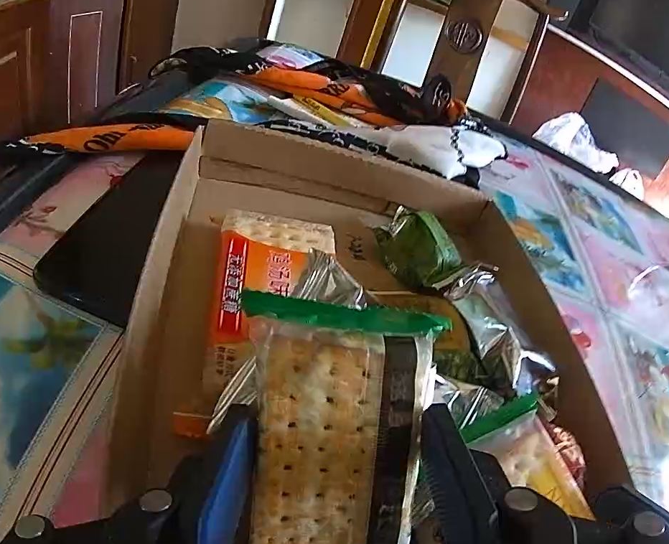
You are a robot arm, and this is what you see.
What's the z-distance of the black tablet seen at (99,262) from the camera in centimeters? Number only. 19.8
How far is pixel (640,430) to the orange cracker pack seen at (250,276) in centimeters? Number only. 26.2
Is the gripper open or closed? It is partly closed, with its jaws on either side of a pack.
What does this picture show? A gripper holds a clear pack of crackers over an open cardboard box of packaged snacks, on a table with a colourful patterned covering.
Does the camera see the green pouch seen at (415,247) at a greater distance than the orange cracker pack seen at (250,276)? yep
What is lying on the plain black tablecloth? The table covering isn't plain black; it has a colourful pattern, and a box of snacks, a dark flat object and some patterned fabric lie on it.
